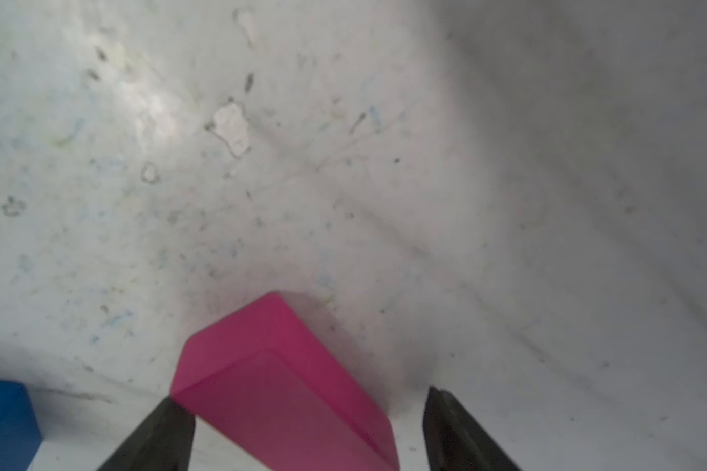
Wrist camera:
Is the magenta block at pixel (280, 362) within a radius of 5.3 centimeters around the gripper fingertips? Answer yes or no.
yes
